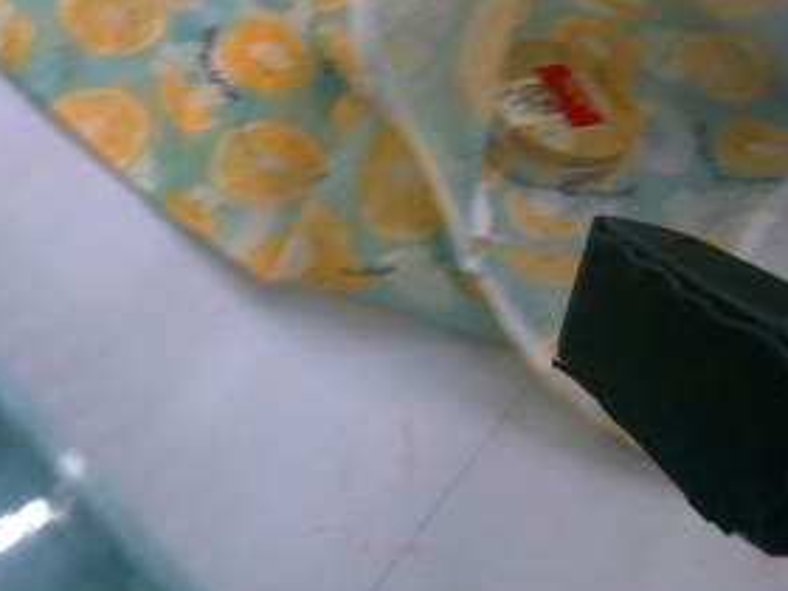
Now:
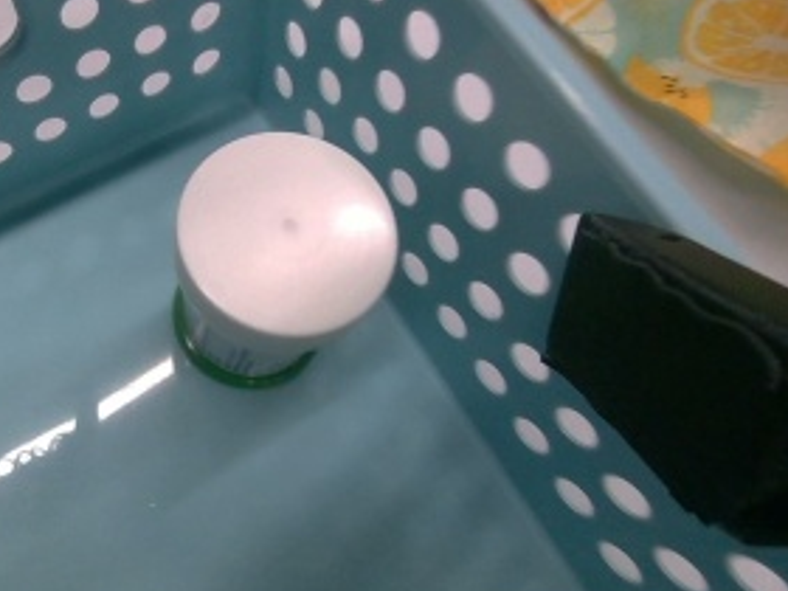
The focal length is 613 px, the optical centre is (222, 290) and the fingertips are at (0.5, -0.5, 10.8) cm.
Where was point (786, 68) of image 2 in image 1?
[270, 186]
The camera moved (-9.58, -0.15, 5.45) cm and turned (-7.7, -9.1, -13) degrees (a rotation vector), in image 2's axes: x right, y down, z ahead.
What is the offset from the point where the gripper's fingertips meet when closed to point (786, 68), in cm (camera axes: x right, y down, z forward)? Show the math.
In image 1: (270, 186)
Lens distortion: small
With the camera's turn undone = (270, 186) rotated by (7.7, 9.1, 13) degrees = (406, 121)
Shift in x = 406 − 786 = -380 px
Pixels from centre = 406 − 222 = 184 px
Depth = (focal length × move right − pixels from centre × move ahead) / shift = (613 × (-9.58) − 184 × 5.45) / (-380) = (-5872.54 − 1002.8) / (-380) = -6875.34 / (-380) = 18.1 cm
Right of the camera ≈ 16.8 cm
Down from the camera ≈ -6.6 cm
From the fingertips = (right, down, depth) − fingertips = (16.8, -6.6, 18.1) − (0.5, -0.5, 10.8) = (16.3, -6.1, 7.3) cm
If I closed now, would that point be between the fingertips? no
